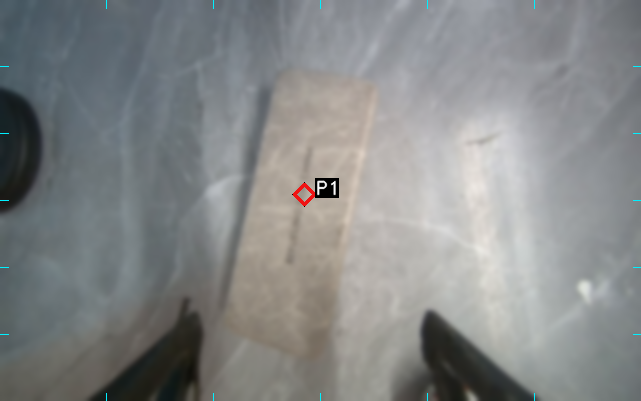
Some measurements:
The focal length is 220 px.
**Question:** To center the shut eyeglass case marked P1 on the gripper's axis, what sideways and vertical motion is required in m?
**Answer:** Just 0.01 m left and 0.03 m up.

